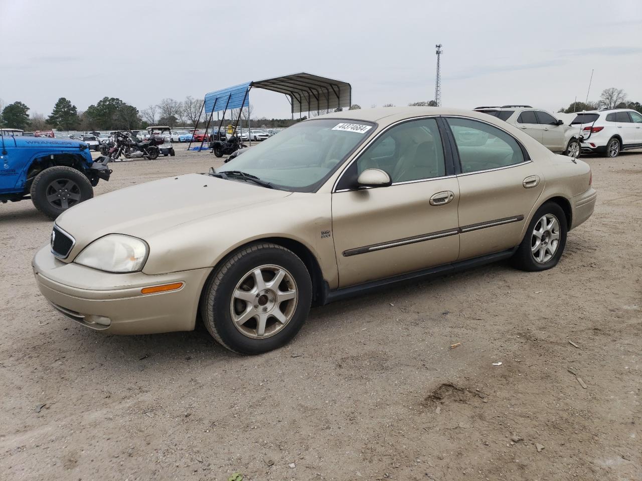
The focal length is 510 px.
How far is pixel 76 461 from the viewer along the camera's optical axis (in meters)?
2.23

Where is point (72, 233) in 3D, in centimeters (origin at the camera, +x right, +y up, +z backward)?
(-149, 4, -306)

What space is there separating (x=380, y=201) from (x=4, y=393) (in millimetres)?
2487

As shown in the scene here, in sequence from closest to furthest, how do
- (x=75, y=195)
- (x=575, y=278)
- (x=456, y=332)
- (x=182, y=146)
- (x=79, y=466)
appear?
(x=79, y=466) → (x=456, y=332) → (x=575, y=278) → (x=75, y=195) → (x=182, y=146)

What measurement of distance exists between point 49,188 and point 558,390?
7250 millimetres

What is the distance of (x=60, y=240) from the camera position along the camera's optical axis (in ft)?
10.4

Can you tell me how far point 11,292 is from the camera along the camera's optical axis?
4359 millimetres

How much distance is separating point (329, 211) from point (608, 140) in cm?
1598

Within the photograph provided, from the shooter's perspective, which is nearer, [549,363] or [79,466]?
[79,466]

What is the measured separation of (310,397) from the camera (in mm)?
2691

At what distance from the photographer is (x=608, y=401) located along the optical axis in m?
2.62

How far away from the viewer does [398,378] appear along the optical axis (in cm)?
286

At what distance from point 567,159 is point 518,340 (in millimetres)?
2298

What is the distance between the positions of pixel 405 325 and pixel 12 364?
8.25ft

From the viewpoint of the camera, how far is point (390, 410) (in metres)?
2.56

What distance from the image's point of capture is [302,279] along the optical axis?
3.19 meters

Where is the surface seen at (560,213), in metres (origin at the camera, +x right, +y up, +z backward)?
(2.17, 0.25, -4.62)

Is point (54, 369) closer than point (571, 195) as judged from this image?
Yes

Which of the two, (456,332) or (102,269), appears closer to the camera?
(102,269)

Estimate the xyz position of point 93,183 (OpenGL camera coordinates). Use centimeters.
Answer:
(-381, 96, -854)

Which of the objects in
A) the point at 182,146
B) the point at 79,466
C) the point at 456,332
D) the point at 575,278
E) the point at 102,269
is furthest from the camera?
the point at 182,146

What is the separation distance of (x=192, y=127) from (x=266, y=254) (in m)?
74.8

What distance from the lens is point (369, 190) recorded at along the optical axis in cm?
345
